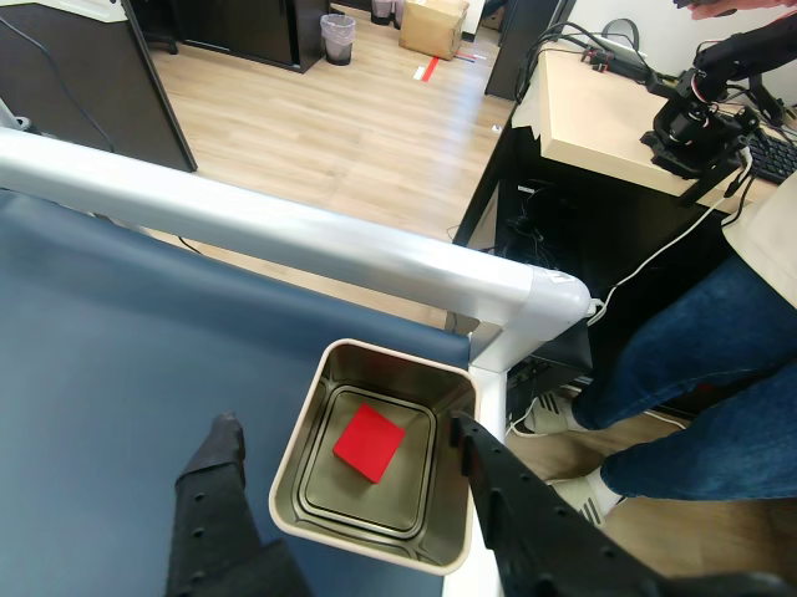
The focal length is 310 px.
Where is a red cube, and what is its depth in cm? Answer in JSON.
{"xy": [370, 440], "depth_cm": 18.6}
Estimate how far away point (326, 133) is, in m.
1.396
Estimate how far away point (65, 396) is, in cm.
20.3
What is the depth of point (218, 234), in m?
0.188
